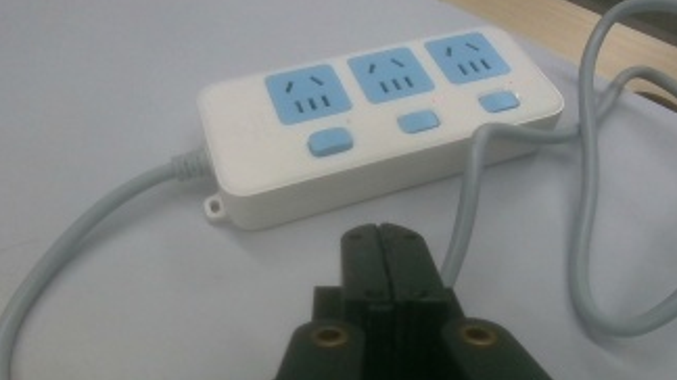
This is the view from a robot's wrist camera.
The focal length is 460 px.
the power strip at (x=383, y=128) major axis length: 166 millimetres.
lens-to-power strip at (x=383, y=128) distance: 203 millimetres.
